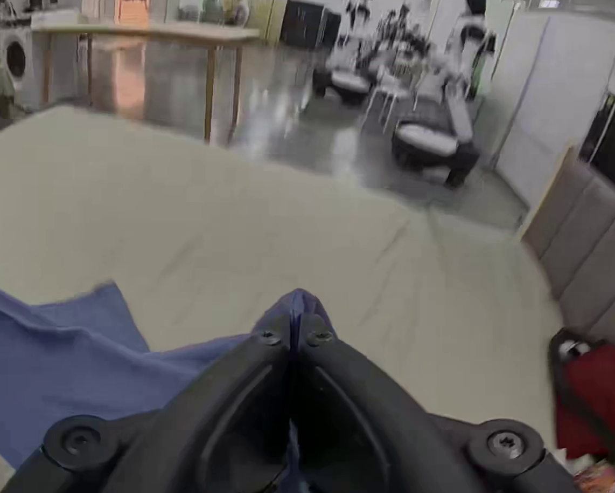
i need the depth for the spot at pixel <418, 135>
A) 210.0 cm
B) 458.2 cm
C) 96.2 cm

A)

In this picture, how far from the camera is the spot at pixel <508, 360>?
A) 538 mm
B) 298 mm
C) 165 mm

A)

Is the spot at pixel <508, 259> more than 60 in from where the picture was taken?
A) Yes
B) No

B)

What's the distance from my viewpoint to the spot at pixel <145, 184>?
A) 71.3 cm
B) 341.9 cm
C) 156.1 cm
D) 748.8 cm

A)

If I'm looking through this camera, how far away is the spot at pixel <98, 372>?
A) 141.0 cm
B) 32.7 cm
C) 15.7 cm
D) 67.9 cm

B)

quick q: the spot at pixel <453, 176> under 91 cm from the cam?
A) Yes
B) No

B)

